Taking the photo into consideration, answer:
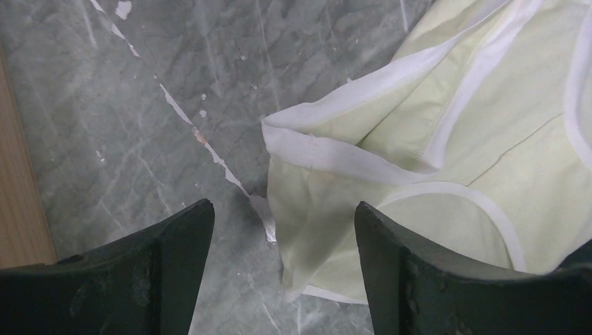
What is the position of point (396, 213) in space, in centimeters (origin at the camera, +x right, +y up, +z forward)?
(6.3, -2.7, 18.7)

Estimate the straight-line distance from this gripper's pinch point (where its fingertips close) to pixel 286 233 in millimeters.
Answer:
25

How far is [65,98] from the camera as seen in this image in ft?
0.491

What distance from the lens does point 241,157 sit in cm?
16.8

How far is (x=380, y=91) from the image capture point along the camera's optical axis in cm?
15.8

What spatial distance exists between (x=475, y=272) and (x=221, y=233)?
14.1 cm

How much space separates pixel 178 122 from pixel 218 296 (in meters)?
0.109

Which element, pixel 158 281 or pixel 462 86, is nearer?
pixel 158 281

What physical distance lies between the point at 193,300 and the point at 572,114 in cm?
23.2

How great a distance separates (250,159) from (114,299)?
0.355ft

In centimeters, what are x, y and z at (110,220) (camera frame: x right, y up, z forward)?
(-10.3, -2.9, 16.7)

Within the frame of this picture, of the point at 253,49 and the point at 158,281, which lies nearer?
the point at 158,281

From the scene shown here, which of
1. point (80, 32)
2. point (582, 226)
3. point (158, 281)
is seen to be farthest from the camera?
point (582, 226)

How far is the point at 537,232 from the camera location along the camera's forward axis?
0.657 feet

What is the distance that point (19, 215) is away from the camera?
144mm

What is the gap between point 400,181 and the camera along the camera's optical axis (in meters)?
0.170

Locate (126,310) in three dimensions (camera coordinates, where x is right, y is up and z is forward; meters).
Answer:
(-0.041, -0.034, 0.073)

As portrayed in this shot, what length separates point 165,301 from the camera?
94mm

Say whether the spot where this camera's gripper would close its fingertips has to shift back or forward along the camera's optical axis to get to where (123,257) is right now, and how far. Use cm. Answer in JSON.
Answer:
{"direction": "back", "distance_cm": 7.2}

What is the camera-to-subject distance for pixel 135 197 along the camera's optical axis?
16.6cm

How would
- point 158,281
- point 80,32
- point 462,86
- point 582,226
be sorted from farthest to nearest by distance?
point 582,226
point 462,86
point 80,32
point 158,281

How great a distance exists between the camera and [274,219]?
6.60 inches

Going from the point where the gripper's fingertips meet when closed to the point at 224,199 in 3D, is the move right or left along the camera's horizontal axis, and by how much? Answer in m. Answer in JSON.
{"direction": "left", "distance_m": 0.034}

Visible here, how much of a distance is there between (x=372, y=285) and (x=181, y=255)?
7.2cm

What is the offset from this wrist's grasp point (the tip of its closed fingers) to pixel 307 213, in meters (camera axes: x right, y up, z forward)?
(0.013, -0.006, 0.011)

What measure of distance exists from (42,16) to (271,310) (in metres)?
0.201
